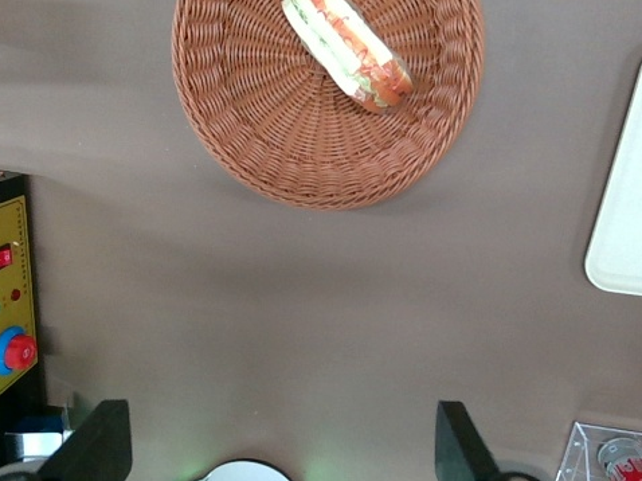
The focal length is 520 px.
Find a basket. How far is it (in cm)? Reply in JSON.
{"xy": [242, 114], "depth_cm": 55.5}
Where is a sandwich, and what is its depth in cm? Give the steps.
Position in the image: (347, 40)
Opposite edges: (320, 62), (364, 23)
Apparent size = √((364 - 320)² + (62 - 23)²) = 59 px
True size ≈ 4.8 cm
Distance = focal length · true size / apparent size = 520 · 4.8 / 59 = 42.3 cm
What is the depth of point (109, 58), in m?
0.559
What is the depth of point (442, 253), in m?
0.588
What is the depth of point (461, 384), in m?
0.640
